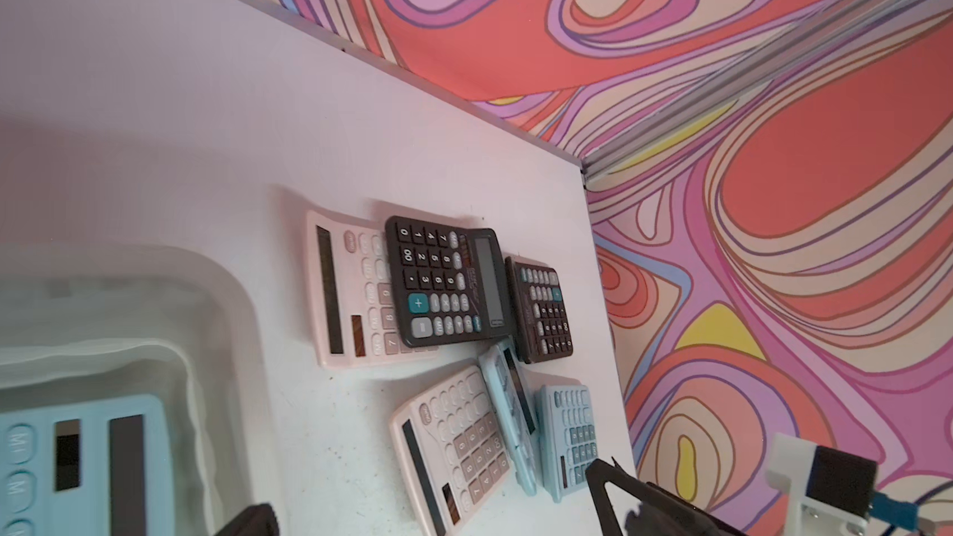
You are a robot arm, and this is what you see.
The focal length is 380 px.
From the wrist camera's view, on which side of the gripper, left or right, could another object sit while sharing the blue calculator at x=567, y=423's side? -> right
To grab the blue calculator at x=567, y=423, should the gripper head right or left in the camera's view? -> right
